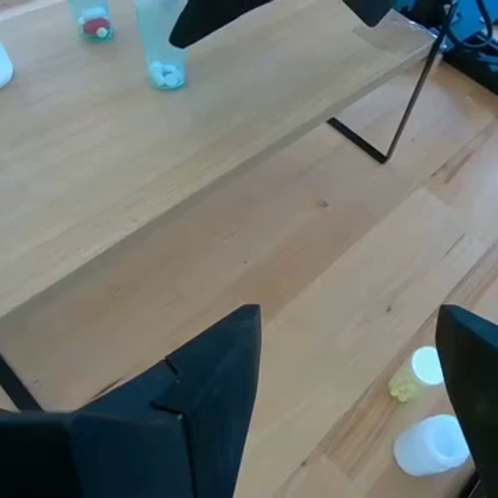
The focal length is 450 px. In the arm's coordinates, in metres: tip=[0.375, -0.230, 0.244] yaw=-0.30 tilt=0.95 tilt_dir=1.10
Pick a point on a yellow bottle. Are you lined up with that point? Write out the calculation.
Yellow bottle: at (423, 372)
Spot straight below the gripper: (239, 472)
Offset right in the image: about 0.112 m
Offset up in the image: about 0.055 m
Image right, in the arm's axes = (cos(yaw), sin(yaw)) = (cos(-0.30), sin(-0.30)) = (0.955, -0.296)
Image up, in the arm's axes = (-sin(yaw), cos(yaw)) = (0.296, 0.955)
Move = offset right * image right + offset up * image up = 0.112 * (0.955, -0.296) + 0.055 * (0.296, 0.955) = (0.123, 0.019) m
New position = tip + move = (0.375, -0.230) + (0.123, 0.019) = (0.498, -0.211) m
Distance to move = sqrt(0.123^2 + 0.019^2) = 0.124 m
Lined up (within 0.02 m)? 0.124 >= 0.02, so no
